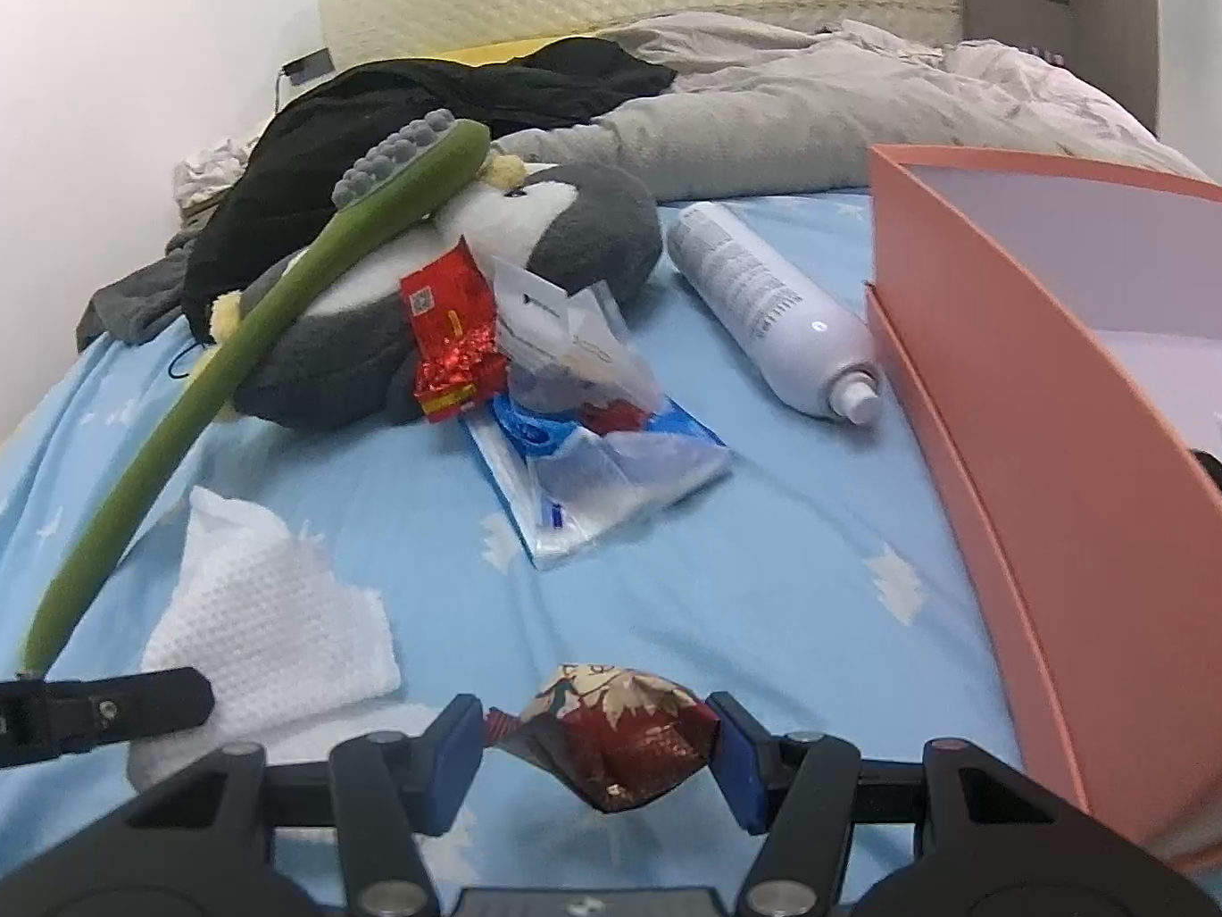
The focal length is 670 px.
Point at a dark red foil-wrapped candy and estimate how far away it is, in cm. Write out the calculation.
Position in the image: (614, 738)
Endpoints: (570, 789), (640, 672)
Size in pixels = sqrt((640 - 570)^2 + (789 - 672)^2) = 136 px
Real size: about 2.9 cm
Distance = focal length * real size / size in pixels = 670 * 2.9 / 136 = 14.3 cm
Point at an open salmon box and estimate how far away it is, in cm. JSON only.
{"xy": [1068, 496], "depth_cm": 14.3}
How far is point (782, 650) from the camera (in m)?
0.22
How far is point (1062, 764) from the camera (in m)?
0.14
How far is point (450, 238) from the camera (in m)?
0.36
